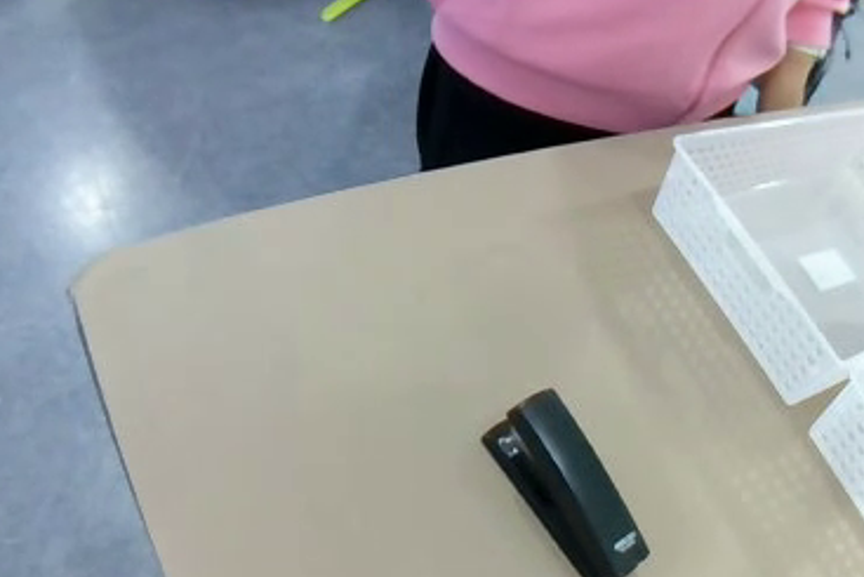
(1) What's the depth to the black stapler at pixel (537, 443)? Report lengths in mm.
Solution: 470 millimeters
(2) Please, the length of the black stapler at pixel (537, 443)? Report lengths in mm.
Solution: 112 millimeters
